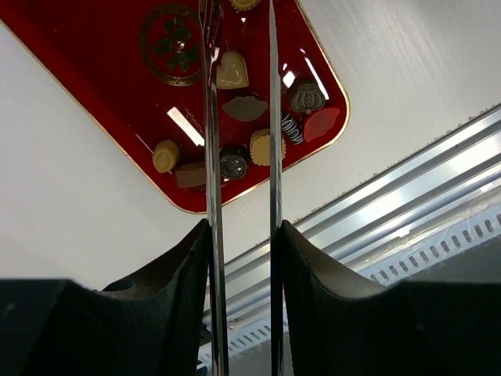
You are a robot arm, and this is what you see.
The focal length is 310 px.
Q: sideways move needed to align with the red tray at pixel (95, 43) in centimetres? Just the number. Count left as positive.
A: 10.9
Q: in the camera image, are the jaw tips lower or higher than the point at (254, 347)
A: Higher.
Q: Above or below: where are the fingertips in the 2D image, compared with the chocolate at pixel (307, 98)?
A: Below.
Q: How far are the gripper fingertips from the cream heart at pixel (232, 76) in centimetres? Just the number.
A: 12.1
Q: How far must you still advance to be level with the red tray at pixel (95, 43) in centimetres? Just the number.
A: 14.2
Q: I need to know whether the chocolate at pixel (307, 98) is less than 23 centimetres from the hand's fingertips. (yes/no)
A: Yes.
